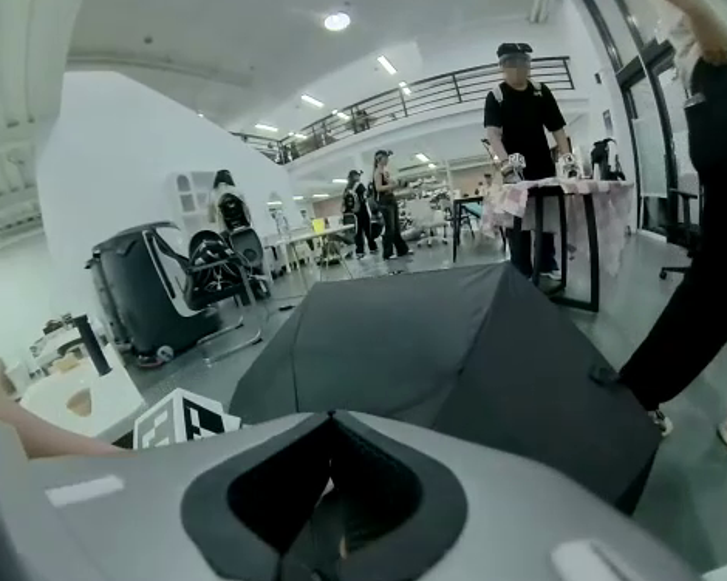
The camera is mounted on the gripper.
Prompt: What distance is the spot at pixel (486, 254) from the camera at?
Options: 2.85 meters | 5.18 meters
Response: 2.85 meters

Prompt: What is the Euclidean distance between the spot at pixel (341, 119) and the spot at pixel (314, 343)?
Options: 1.76 meters | 0.88 meters | 3.52 meters | 7.02 meters
Response: 7.02 meters

Prompt: In terms of depth, which comes first from the camera: the spot at pixel (390, 348) or the spot at pixel (314, 343)?
Options: the spot at pixel (314, 343) | the spot at pixel (390, 348)
Response: the spot at pixel (390, 348)

